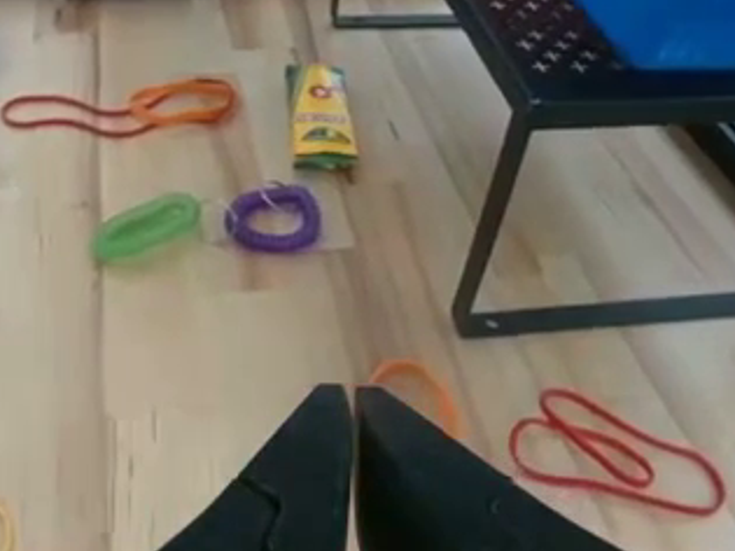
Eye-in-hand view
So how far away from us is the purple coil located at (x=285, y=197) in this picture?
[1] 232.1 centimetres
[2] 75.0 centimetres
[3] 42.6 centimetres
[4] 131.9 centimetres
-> [3]
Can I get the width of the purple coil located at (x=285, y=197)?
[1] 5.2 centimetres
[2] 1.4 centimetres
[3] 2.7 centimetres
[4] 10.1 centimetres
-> [1]
